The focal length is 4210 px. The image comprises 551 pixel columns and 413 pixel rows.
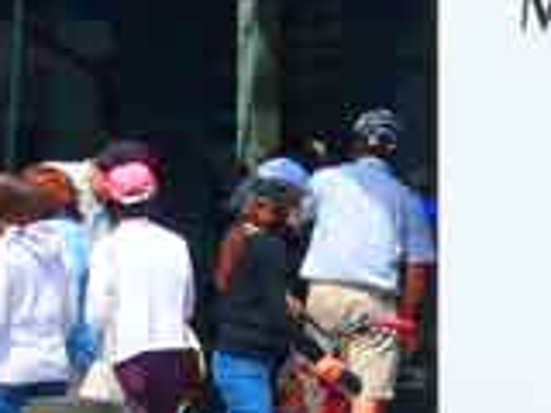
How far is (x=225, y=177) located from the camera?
24033 mm

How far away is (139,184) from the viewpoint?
15.7 m

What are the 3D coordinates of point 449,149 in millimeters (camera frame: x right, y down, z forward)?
(690, -227, 16848)

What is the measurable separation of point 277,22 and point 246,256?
8469 mm

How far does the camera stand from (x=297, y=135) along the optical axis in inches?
949

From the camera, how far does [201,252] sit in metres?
23.9

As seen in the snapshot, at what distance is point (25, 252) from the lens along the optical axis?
15.8 meters

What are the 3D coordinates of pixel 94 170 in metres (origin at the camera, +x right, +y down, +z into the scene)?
(-0.69, -0.14, 16.18)

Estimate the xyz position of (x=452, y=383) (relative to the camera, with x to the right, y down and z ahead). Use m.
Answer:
(0.70, 0.70, 16.84)

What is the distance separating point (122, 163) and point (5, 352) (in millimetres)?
839

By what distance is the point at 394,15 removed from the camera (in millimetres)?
23971

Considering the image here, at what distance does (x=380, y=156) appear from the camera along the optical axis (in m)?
18.3

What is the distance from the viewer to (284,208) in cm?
1578

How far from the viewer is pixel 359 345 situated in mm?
17784
